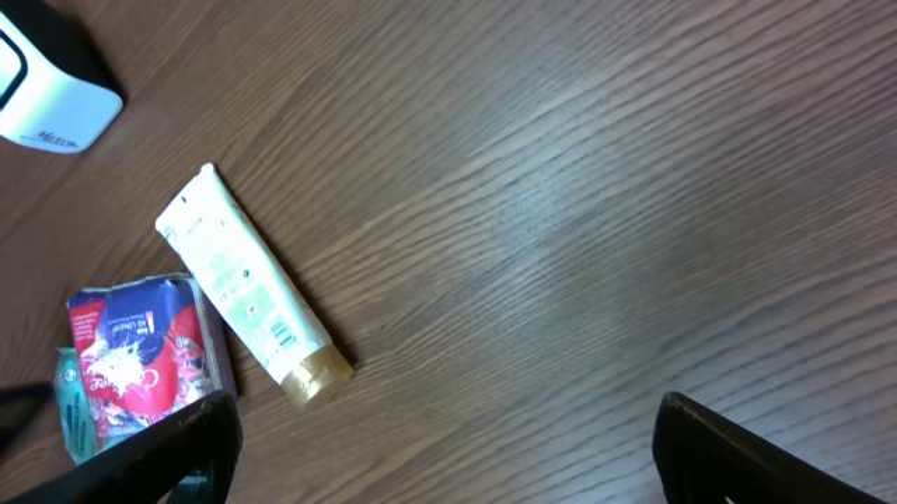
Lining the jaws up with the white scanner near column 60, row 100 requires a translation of 31.7 cm left and 3.0 cm up.
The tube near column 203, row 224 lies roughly 33.8 cm from the fingertips.
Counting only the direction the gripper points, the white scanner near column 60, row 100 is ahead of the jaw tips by 31.4 cm.
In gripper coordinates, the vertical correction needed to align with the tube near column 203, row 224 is 6.2 cm down.
